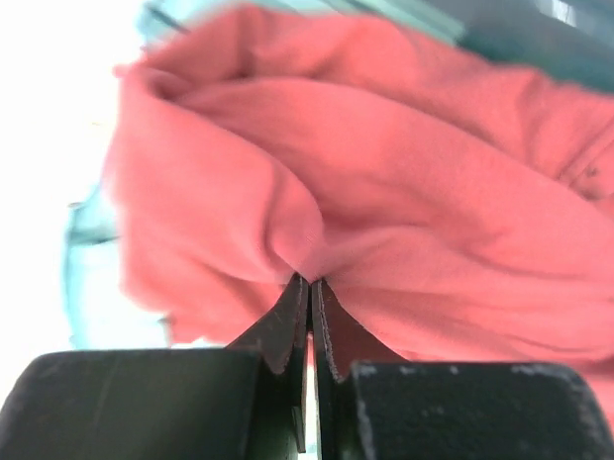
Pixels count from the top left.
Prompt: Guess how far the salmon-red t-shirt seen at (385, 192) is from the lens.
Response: The depth at the salmon-red t-shirt seen at (385, 192) is 6.4 inches.

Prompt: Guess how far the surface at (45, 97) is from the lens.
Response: The depth at the surface at (45, 97) is 9.7 inches.

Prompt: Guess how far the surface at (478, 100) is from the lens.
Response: The depth at the surface at (478, 100) is 6.5 inches.

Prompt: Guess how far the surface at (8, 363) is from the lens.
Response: The depth at the surface at (8, 363) is 11.2 inches.

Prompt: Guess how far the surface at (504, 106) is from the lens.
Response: The depth at the surface at (504, 106) is 6.5 inches.

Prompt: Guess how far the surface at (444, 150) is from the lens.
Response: The depth at the surface at (444, 150) is 6.2 inches.

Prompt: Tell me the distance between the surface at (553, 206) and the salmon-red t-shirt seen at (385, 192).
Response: The straight-line distance between the surface at (553, 206) and the salmon-red t-shirt seen at (385, 192) is 2.7 inches.

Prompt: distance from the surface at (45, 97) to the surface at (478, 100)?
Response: The vector from the surface at (45, 97) to the surface at (478, 100) has a length of 9.9 inches.

